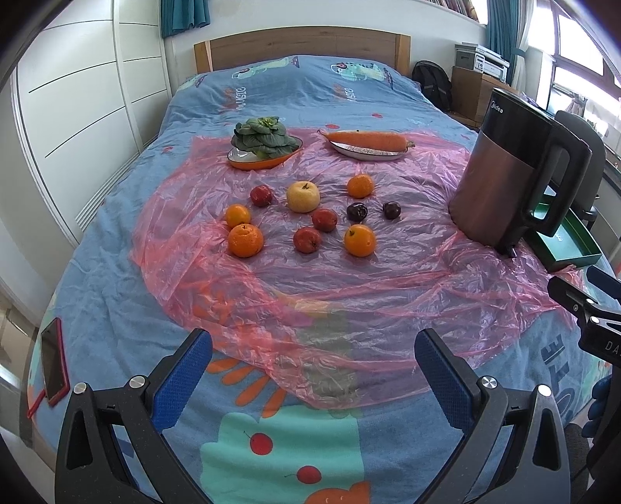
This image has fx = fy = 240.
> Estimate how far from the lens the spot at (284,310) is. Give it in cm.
24.5 cm
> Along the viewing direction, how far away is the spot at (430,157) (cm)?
43.8 cm
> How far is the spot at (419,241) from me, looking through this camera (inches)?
12.0 in
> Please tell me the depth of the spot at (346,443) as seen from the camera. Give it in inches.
6.2 in
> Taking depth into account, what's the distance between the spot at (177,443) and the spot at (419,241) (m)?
0.374 m
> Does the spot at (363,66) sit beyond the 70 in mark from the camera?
no
